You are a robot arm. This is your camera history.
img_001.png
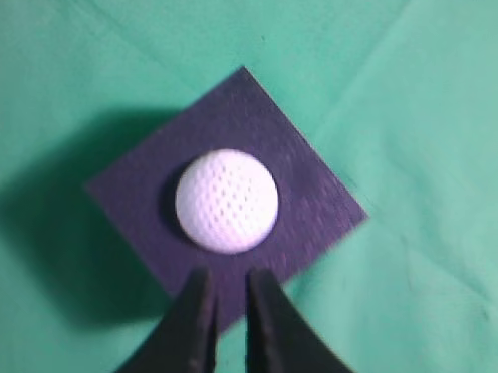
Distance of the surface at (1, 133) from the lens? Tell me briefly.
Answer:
Close to 27.6cm.
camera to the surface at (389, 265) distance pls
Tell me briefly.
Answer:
About 28.0cm from the camera.
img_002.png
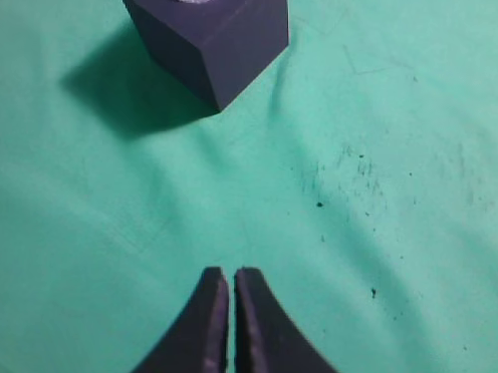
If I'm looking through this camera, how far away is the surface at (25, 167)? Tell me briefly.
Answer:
About 37.7cm.
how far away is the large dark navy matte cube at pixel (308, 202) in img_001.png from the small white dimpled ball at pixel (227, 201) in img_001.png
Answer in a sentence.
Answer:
The distance is about 3.6cm.
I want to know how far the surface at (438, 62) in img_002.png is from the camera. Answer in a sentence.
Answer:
It's about 37.1cm away.
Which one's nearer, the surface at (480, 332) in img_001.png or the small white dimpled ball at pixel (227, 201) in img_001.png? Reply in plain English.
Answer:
The small white dimpled ball at pixel (227, 201) in img_001.png, it seems.
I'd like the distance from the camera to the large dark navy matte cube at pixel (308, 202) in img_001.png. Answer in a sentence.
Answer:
Its depth is about 19.8cm.
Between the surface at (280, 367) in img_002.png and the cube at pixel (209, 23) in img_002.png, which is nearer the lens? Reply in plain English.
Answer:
The surface at (280, 367) in img_002.png, by the look of it.
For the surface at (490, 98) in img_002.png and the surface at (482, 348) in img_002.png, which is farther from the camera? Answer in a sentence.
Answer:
The surface at (490, 98) in img_002.png is further.
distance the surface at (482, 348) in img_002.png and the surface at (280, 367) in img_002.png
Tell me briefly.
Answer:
Close to 26.5cm.
